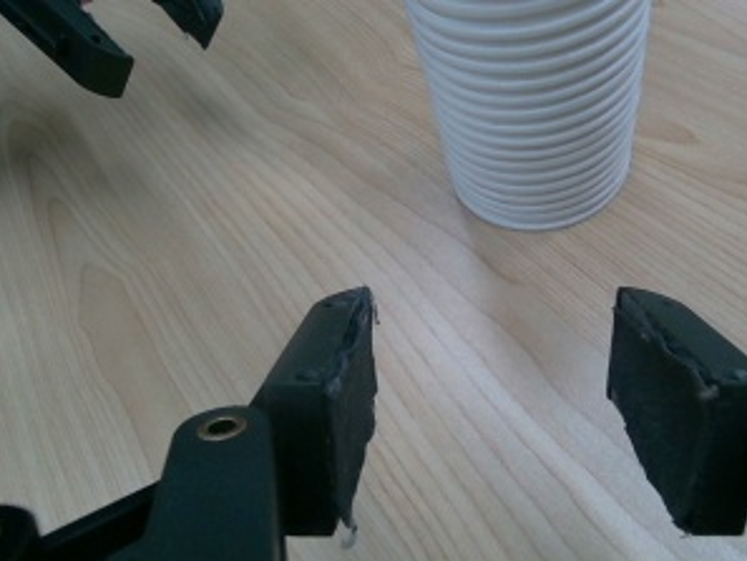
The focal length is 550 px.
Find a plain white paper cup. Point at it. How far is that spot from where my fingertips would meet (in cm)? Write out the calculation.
Where the fingertips would meet: at (492, 333), depth ~ 11.2 cm
Plain white paper cup: at (529, 61), depth ~ 14.7 cm
Forward = object depth - fingertip depth = 14.7 - 11.2 = 3.5 cm
Right of the fingertips ~ 1.3 cm
Down from the fingertips ~ -7.1 cm
Total distance = sqrt(forward**2 + right**2 + down**2) = sqrt(3.5**2 + 1.3**2 + (-7.1)**2) = 8.0 cm
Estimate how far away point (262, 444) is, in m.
0.065
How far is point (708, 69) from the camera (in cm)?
23.4
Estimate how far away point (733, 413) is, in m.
0.071
